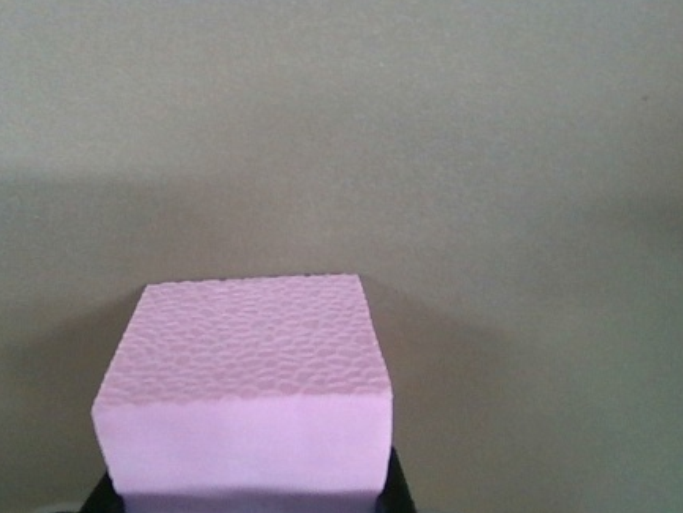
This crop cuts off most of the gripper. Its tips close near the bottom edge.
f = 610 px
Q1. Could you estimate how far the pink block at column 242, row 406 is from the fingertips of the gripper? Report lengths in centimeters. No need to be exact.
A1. roughly 5 centimeters

